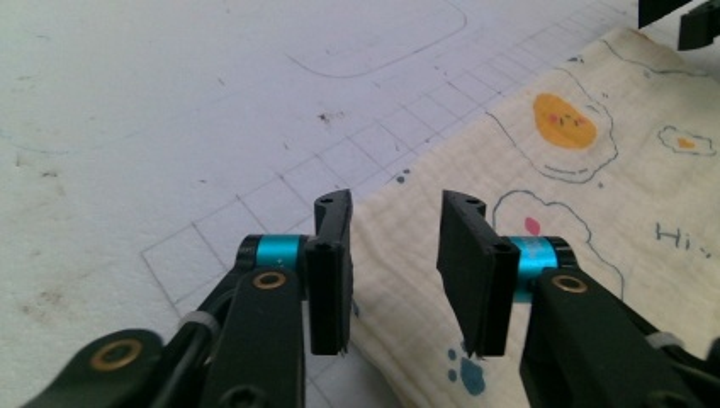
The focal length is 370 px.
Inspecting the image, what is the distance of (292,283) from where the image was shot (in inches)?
2.62

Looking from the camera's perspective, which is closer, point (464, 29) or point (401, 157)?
point (401, 157)

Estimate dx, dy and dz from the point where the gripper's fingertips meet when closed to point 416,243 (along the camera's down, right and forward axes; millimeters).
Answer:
(6, 9, 11)

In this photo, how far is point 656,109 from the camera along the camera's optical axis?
215mm

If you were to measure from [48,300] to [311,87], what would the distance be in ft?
0.470

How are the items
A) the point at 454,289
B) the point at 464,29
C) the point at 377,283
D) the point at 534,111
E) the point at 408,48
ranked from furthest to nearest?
the point at 464,29
the point at 408,48
the point at 534,111
the point at 377,283
the point at 454,289

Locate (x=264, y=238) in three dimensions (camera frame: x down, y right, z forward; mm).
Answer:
(8, -21, 82)

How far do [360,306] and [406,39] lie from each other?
0.194 metres

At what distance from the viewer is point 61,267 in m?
0.123

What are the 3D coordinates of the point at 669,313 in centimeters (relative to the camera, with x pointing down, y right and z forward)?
(4.3, 12.2, 14.4)

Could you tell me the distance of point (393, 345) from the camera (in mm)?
99

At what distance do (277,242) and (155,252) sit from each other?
0.075m

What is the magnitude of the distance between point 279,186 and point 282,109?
4.9 cm

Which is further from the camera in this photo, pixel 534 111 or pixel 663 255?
pixel 534 111

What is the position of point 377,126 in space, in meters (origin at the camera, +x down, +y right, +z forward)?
(-0.039, 0.009, 0.186)

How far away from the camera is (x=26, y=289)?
4.61 inches

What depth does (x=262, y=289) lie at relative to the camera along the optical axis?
0.064 metres

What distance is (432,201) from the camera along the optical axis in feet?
0.463

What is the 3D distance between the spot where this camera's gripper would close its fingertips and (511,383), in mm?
62

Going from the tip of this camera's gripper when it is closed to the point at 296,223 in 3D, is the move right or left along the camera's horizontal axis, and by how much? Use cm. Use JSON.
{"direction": "left", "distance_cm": 3.5}

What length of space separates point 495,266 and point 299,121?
0.441ft

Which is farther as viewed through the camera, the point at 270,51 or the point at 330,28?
the point at 330,28

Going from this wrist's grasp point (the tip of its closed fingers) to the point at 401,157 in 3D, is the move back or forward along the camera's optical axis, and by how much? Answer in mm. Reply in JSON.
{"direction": "forward", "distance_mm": 62}

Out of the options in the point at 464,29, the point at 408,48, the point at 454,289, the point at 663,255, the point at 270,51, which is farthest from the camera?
the point at 464,29

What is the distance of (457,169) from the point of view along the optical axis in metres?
0.163

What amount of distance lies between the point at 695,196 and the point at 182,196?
0.240 meters

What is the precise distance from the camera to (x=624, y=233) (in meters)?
0.164
